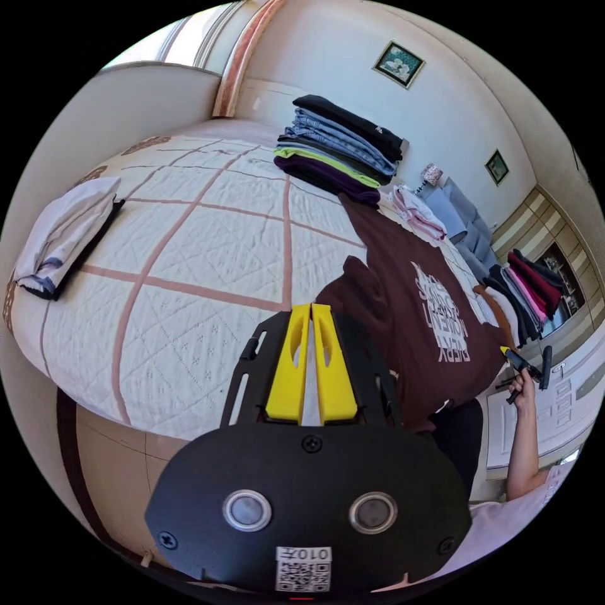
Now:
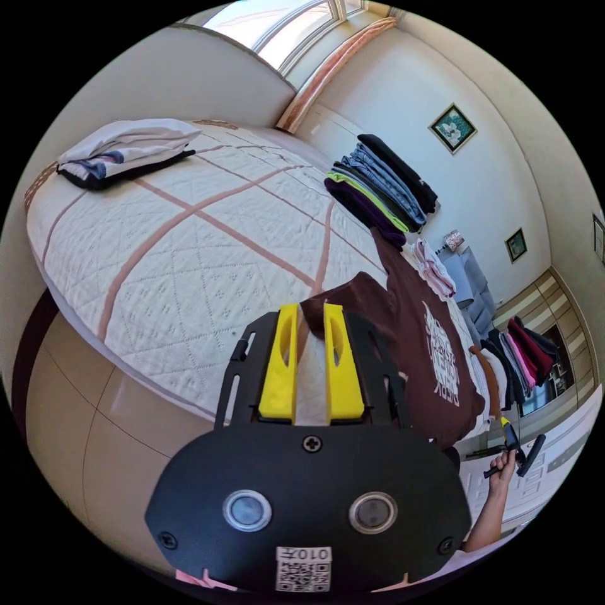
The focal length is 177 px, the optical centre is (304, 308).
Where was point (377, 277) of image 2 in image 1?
[357, 254]
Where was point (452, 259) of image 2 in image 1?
[435, 195]
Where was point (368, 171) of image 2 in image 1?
[317, 135]
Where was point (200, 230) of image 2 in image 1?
[154, 302]
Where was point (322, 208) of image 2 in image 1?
[278, 196]
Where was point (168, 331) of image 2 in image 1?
[171, 405]
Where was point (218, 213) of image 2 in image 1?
[165, 270]
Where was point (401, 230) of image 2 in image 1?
[371, 187]
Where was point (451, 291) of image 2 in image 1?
[442, 233]
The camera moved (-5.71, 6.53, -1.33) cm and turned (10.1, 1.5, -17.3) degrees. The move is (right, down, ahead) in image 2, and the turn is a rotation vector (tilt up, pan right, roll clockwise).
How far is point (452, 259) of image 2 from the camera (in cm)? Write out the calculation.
In image 1: (435, 195)
Lens distortion: too large to triangulate
Depth ≈ 214.6 cm
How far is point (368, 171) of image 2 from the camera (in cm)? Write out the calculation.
In image 1: (317, 135)
Lens distortion: too large to triangulate
Depth ≈ 54.7 cm
